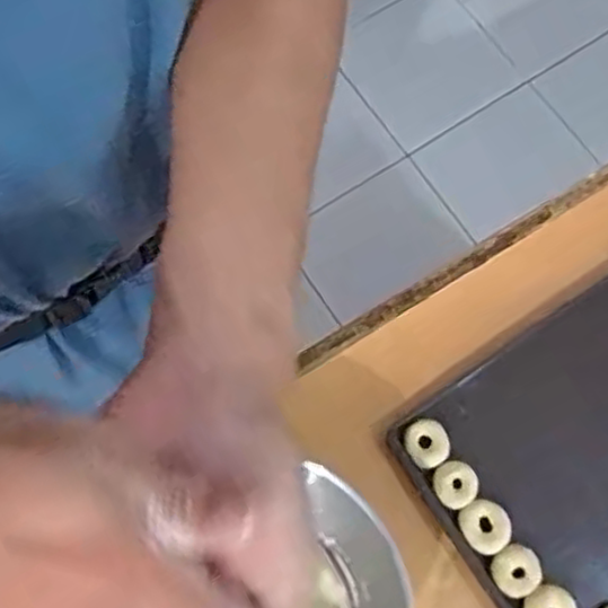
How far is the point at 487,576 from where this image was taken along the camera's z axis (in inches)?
24.09

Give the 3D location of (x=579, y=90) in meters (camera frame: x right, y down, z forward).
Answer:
(0.617, -0.479, 1.733)

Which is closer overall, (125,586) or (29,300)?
(125,586)

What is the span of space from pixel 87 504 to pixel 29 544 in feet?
0.06

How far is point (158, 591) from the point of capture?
244 millimetres

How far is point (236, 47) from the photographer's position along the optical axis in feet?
1.09

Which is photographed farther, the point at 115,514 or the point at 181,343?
the point at 181,343

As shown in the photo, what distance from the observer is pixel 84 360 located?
1.519 ft

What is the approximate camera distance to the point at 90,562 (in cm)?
23.5

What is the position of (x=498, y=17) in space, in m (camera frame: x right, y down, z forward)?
(0.448, -0.662, 1.768)

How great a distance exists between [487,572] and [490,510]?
4.5 cm

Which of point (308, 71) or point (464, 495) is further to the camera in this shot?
point (464, 495)

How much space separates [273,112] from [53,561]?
0.19m

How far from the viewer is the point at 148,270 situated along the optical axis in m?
0.45

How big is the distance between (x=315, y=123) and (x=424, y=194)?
1.23 m

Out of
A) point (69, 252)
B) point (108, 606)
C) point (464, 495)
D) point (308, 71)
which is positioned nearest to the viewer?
point (108, 606)

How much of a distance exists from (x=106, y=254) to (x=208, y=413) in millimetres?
156

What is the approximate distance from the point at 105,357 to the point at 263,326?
200mm

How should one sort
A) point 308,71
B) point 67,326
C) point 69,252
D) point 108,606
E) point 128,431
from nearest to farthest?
point 108,606 → point 128,431 → point 308,71 → point 69,252 → point 67,326

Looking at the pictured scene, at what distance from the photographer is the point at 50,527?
238 mm

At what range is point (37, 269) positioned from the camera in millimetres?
370

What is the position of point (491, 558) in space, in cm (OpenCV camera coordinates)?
(14.2, 19.2, 61.8)

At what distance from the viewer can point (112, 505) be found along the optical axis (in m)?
0.24
